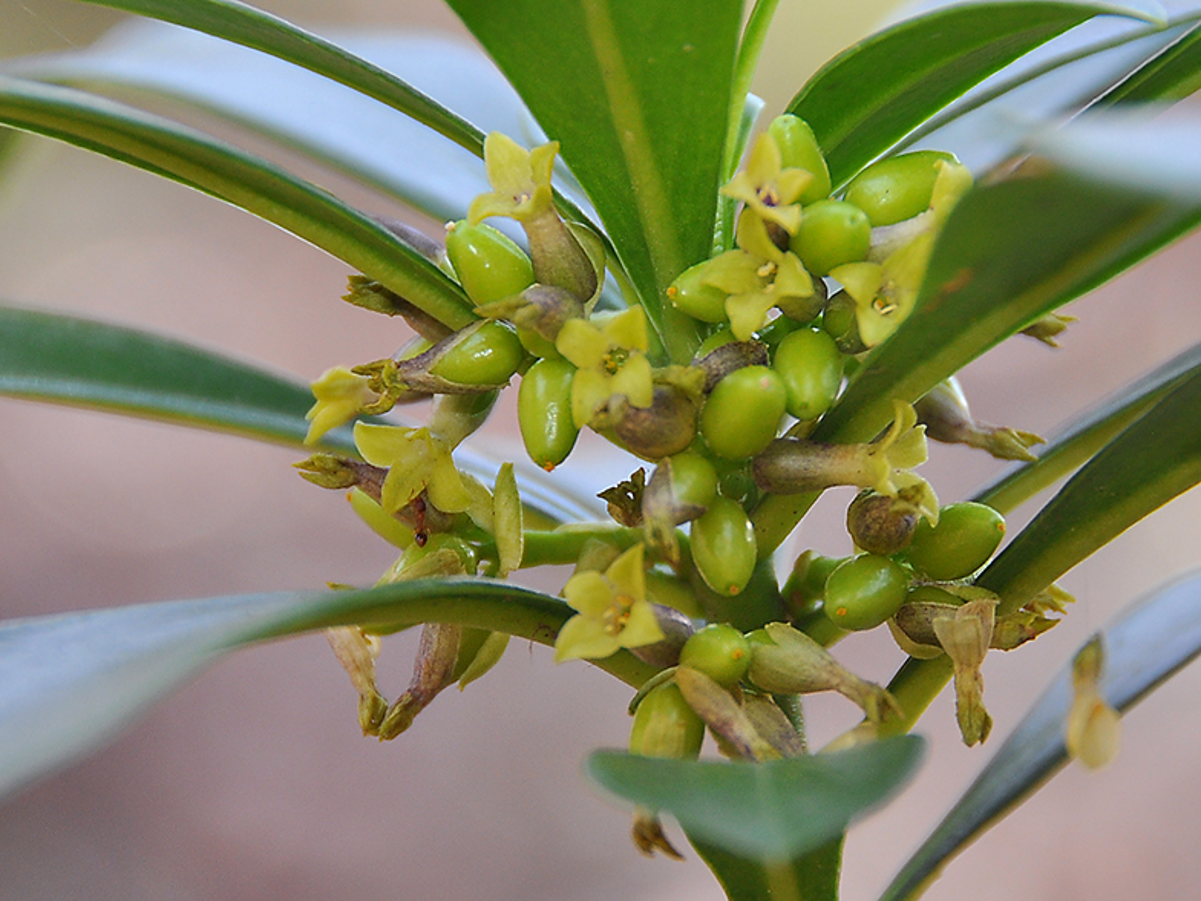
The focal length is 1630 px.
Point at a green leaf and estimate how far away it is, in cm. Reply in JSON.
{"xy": [1005, 281], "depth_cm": 10.8}
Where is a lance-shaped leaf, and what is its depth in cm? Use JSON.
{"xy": [763, 794], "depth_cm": 10.1}
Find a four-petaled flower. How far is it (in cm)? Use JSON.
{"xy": [757, 278], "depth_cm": 12.0}
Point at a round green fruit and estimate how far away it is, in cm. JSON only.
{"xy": [896, 186], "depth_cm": 12.3}
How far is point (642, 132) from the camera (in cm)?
12.3
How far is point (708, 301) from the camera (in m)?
0.124
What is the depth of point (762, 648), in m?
0.121
